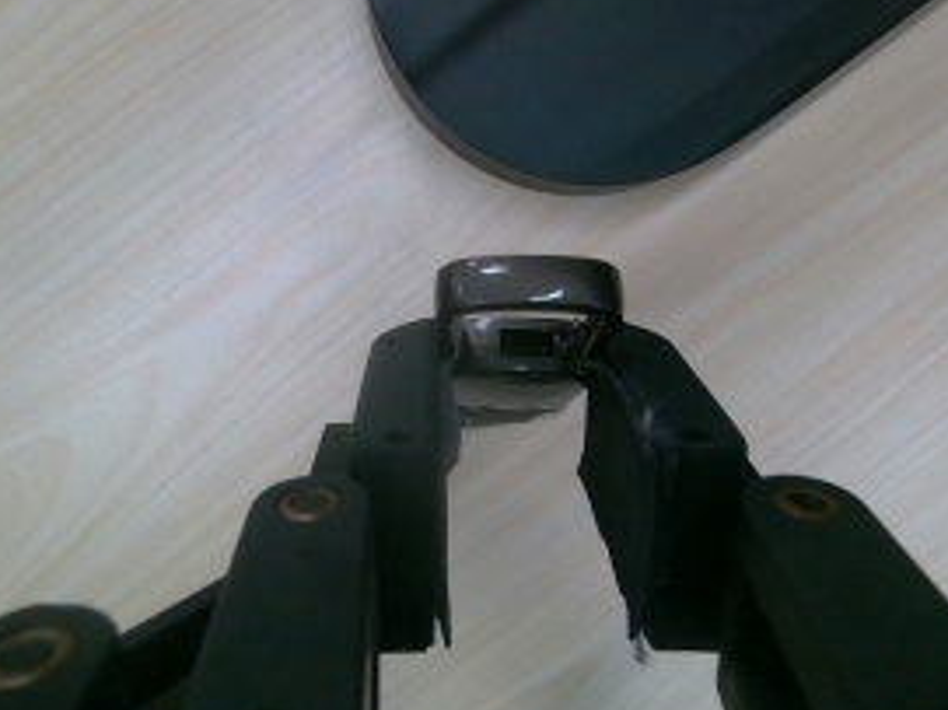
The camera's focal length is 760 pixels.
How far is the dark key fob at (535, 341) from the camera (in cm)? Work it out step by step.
True size ≈ 2.2 cm
Opposite edges: (442, 341), (603, 341)
Size in pixels = 603 − 442 = 161 px
Distance = focal length × true size / size in pixels = 760 × 2.2 / 161 = 10.4 cm
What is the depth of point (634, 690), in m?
0.279
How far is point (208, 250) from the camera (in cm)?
26.3
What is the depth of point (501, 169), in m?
0.246
